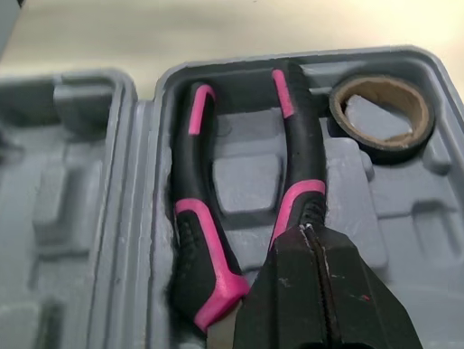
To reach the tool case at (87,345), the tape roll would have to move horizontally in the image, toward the left.
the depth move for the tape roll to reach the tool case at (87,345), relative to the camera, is closer
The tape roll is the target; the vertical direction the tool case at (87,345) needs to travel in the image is up.
